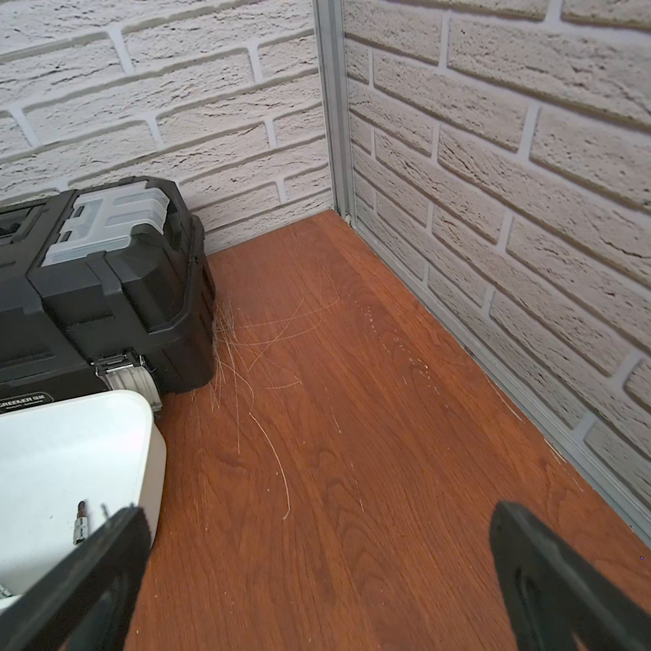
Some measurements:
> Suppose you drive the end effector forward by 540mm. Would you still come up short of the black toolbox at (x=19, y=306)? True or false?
false
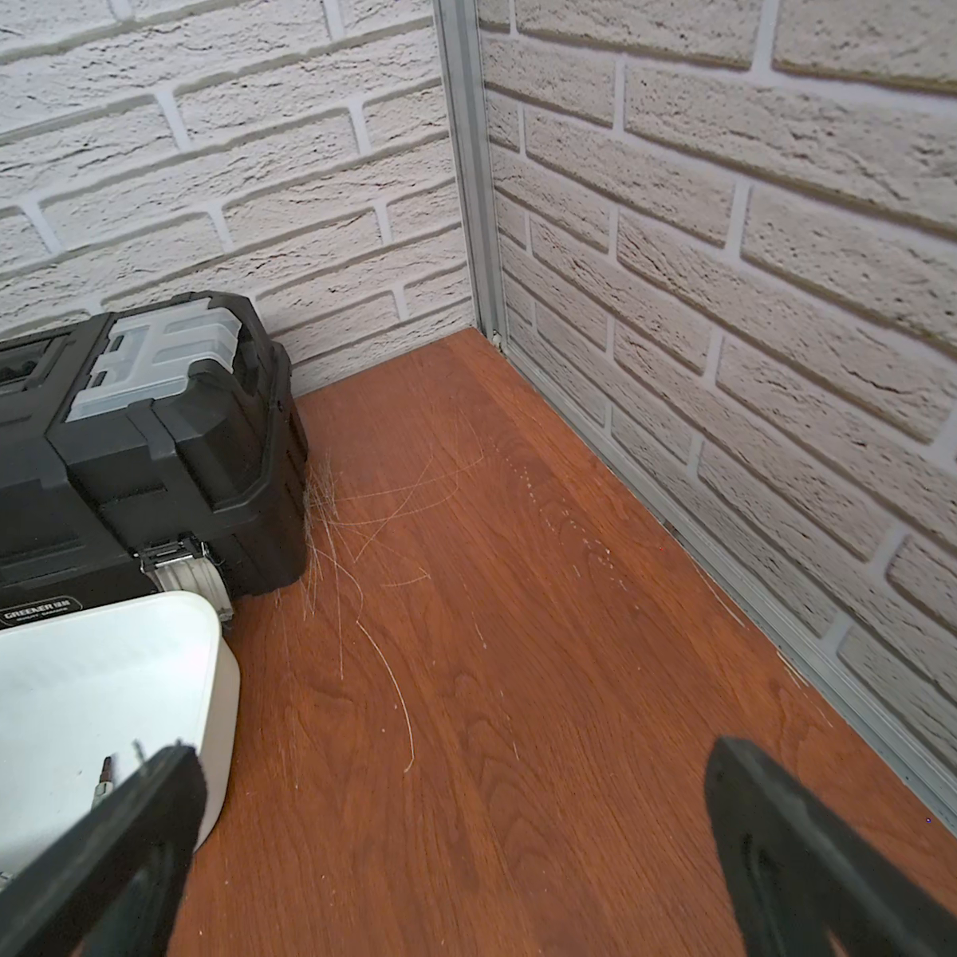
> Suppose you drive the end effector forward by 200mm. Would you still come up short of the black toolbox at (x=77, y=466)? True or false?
true
